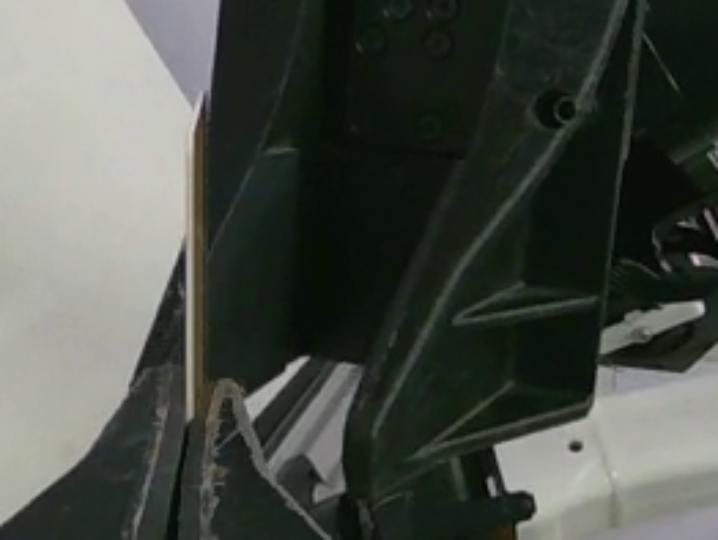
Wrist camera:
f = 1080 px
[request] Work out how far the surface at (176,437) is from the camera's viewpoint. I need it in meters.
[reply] about 0.116 m
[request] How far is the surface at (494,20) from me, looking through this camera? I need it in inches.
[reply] about 9.0 in
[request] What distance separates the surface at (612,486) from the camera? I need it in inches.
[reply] about 19.3 in
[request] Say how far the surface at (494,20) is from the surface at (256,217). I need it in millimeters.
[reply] about 65 mm
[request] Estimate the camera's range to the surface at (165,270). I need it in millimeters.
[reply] about 645 mm
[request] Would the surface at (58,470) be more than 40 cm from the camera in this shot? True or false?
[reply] true
